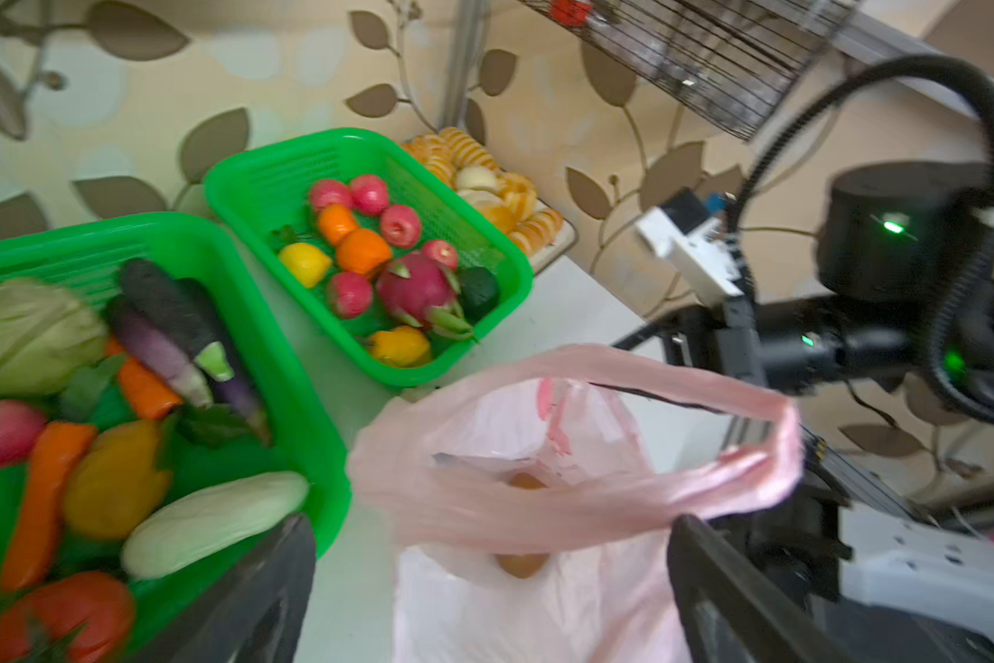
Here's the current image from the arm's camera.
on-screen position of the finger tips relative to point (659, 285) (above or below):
Below.
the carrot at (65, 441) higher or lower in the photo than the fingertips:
Higher.
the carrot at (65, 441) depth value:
321 mm.
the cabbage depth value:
319 mm.
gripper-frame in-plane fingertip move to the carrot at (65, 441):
348 mm to the left / 144 mm down.
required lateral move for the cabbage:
Left.
